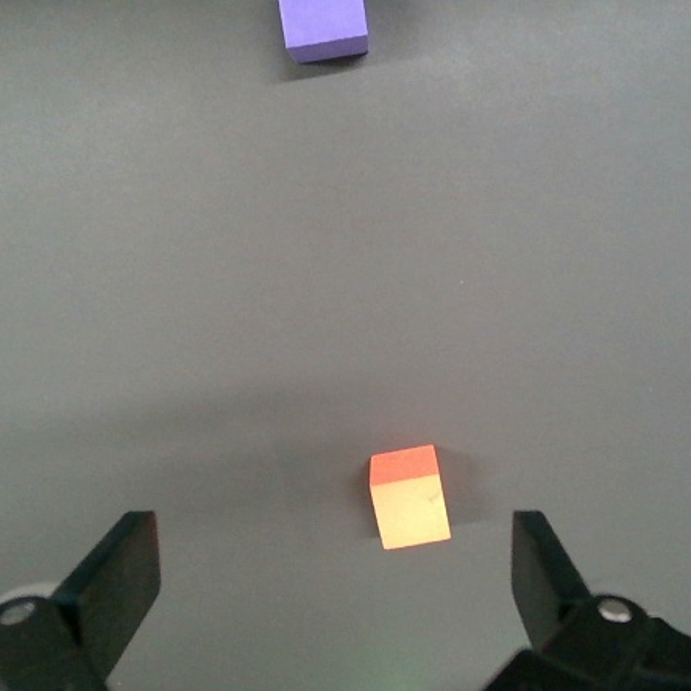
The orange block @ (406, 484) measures 61 millimetres across.
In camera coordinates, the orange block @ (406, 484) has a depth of 519 millimetres.
